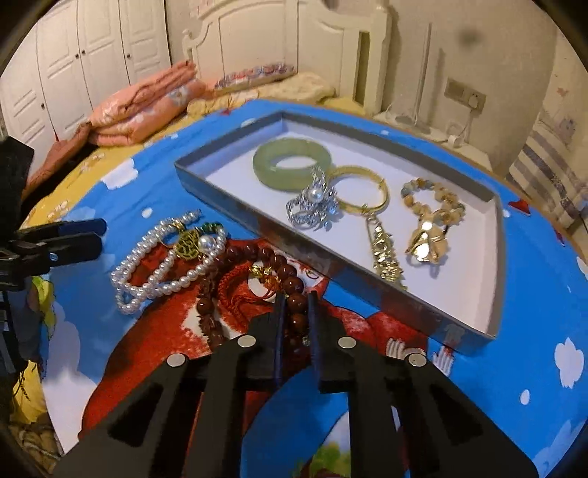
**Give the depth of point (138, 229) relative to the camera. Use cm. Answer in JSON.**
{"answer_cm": 18.0}

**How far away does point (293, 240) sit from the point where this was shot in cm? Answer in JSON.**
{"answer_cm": 14.0}

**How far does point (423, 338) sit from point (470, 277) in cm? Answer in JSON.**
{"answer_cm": 7.1}

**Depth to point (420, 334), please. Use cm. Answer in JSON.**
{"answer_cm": 11.9}

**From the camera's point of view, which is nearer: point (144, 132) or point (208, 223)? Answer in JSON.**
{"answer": "point (208, 223)"}

